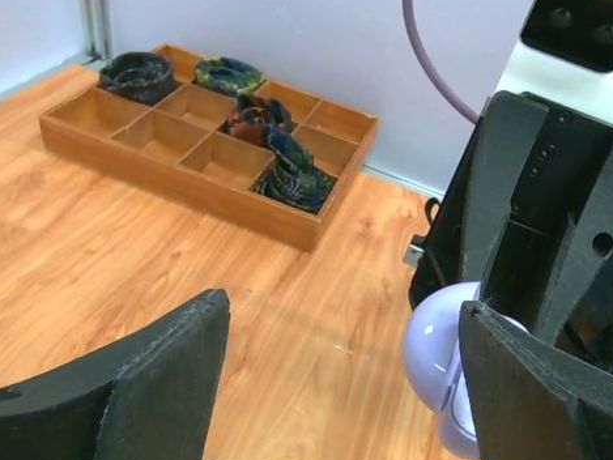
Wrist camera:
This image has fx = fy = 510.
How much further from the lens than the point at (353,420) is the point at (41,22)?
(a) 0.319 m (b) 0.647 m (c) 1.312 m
a
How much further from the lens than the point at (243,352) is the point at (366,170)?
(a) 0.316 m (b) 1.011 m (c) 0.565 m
a
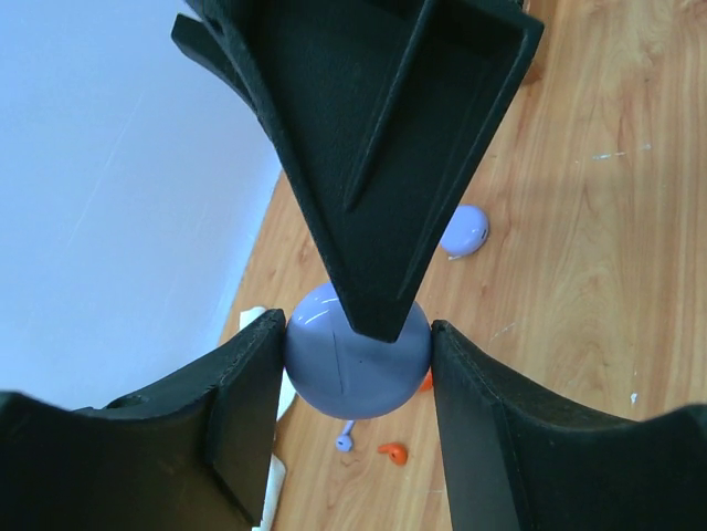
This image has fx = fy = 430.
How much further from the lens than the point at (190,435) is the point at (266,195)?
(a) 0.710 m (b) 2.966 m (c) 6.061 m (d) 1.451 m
a
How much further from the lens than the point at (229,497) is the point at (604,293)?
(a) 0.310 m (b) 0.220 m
b
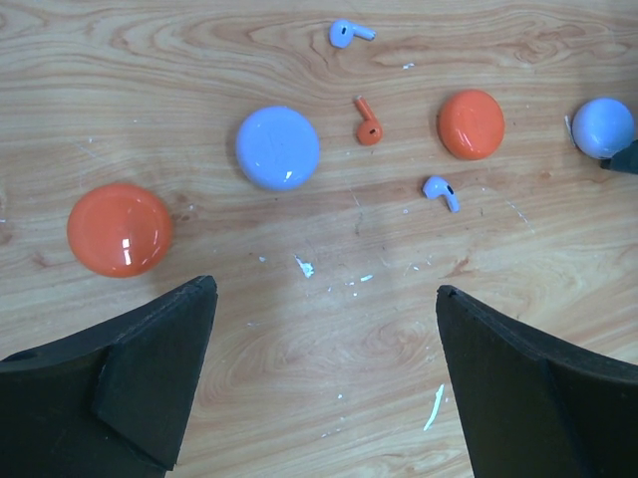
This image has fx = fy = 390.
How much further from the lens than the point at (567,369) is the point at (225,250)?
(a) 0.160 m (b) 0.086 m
a
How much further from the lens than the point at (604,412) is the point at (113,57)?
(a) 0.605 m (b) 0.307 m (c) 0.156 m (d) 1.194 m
c
